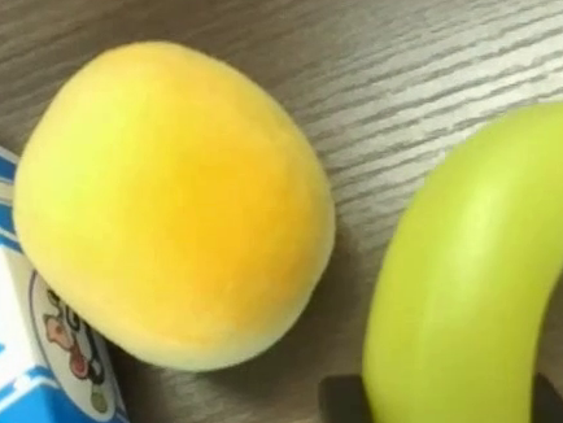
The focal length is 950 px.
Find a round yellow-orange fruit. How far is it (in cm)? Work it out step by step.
Location: (174, 204)
Edge pixels: (53, 98), (300, 314)
Size in pixels = sqrt((300 - 53)**2 + (314 - 98)**2) = 328 px
Physical size ~ 6.5 cm
Depth = focal length * physical size / size in pixels = 950 * 6.5 / 328 = 18.8 cm
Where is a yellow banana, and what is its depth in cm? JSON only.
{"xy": [467, 277], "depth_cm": 16.0}
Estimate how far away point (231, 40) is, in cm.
24.1
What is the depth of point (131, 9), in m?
0.25
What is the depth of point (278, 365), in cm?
22.8
